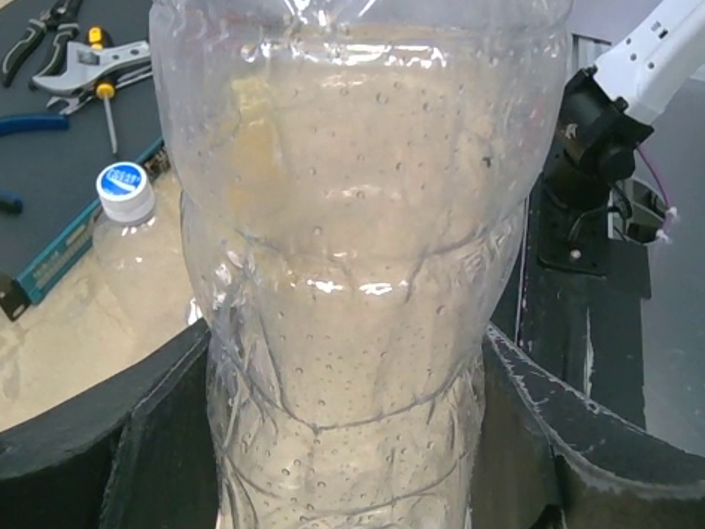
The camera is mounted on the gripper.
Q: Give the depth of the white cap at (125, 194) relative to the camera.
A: About 38.8 centimeters.
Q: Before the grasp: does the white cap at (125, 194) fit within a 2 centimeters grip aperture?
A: No.
